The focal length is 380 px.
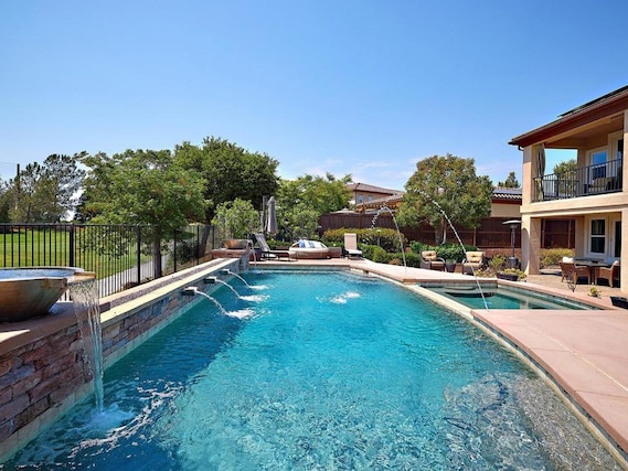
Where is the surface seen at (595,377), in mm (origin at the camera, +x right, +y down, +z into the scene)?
(2981, 1507, 4017)

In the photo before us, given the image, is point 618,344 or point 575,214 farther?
point 575,214

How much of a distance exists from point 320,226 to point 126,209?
13207 millimetres

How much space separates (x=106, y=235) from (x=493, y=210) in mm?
23683

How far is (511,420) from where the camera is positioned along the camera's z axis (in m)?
3.68

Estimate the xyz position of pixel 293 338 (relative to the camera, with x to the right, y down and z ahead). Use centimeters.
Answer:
(-36, 178, 660)

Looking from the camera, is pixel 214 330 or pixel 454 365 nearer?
pixel 454 365

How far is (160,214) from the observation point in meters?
11.2

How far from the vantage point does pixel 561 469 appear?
289cm

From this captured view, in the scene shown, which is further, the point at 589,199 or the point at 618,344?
the point at 589,199

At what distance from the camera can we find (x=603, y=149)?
1379 cm

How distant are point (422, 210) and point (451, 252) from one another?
383cm

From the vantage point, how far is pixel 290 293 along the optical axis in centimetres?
1075

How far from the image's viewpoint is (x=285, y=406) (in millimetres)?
4042

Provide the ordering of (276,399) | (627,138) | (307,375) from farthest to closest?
(627,138) > (307,375) > (276,399)

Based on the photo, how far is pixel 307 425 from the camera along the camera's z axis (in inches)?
144

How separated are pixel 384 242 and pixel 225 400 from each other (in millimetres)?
17557

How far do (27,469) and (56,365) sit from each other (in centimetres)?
94

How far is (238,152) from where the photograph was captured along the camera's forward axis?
105 feet

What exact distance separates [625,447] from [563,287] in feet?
31.4

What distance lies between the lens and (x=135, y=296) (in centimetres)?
627

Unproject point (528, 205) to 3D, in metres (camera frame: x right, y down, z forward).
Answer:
(8.20, -1.14, 14.53)

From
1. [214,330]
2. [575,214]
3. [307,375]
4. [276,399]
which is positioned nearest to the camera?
[276,399]
